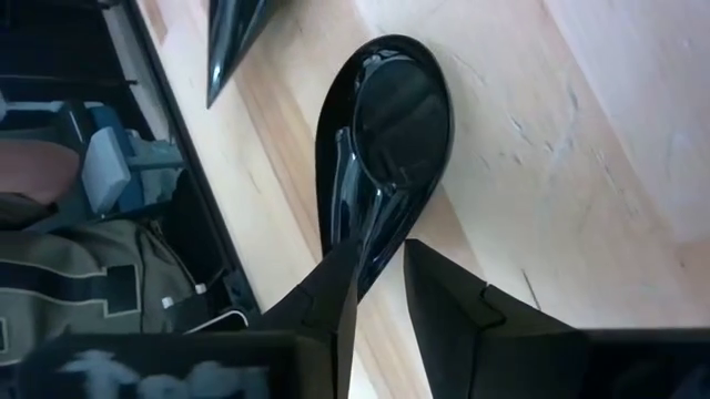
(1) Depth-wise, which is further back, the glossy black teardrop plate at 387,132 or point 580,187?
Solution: Comparing how far the glossy black teardrop plate at 387,132 and point 580,187 are from the camera, the farther is the glossy black teardrop plate at 387,132.
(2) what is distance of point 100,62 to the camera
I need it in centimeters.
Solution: The camera sees point 100,62 at a depth of 220.6 centimeters.
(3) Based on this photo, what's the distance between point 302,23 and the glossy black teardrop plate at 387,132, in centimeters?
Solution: The vector from point 302,23 to the glossy black teardrop plate at 387,132 has a length of 6.0 centimeters.
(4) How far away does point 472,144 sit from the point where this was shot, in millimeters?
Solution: Point 472,144 has a depth from the camera of 105 millimeters.
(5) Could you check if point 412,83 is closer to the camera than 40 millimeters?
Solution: No.
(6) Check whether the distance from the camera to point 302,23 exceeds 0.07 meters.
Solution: Yes.
